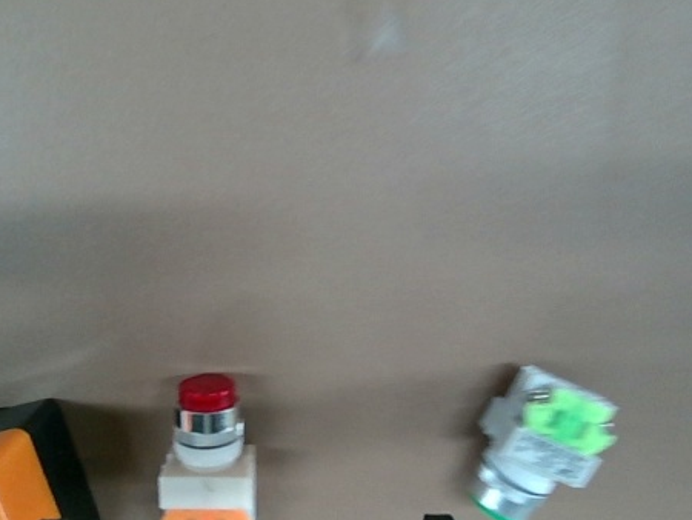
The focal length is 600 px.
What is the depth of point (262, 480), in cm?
26.6
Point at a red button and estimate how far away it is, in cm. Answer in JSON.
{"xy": [206, 394], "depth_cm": 23.2}
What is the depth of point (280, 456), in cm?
26.3
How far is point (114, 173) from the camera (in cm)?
23.3
